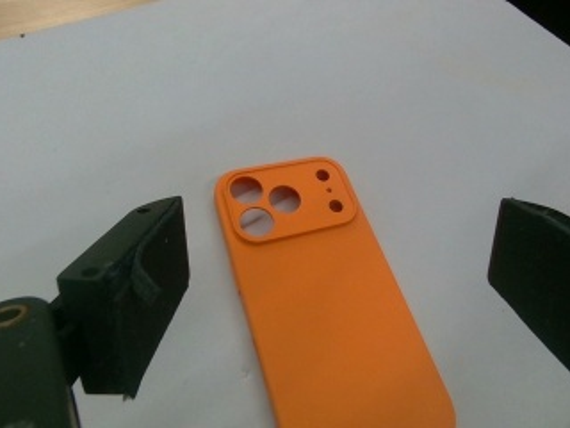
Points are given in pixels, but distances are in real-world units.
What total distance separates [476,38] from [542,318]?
0.326 meters

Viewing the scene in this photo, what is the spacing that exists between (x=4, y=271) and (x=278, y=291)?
123mm

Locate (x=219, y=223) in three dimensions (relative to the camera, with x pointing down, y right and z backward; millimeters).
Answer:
(5, -34, -203)

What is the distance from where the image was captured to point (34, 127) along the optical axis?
217 mm

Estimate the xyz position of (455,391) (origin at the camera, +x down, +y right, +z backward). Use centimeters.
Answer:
(8.3, 8.0, -17.8)

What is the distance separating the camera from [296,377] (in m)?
0.161

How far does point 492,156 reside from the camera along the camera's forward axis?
261 millimetres

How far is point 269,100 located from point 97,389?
0.212 meters

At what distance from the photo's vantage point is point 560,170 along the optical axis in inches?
10.35

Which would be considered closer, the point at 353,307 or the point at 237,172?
the point at 353,307

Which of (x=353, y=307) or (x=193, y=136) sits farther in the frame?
(x=193, y=136)

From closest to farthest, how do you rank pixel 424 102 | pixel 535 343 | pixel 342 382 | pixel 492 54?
1. pixel 342 382
2. pixel 535 343
3. pixel 424 102
4. pixel 492 54

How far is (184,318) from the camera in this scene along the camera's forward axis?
0.177 metres

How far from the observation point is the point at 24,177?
0.201m

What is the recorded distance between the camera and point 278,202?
0.207 m

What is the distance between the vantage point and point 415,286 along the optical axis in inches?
7.99

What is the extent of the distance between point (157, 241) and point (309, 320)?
10.6 centimetres

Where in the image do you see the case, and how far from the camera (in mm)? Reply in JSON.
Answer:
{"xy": [332, 302], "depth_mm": 179}
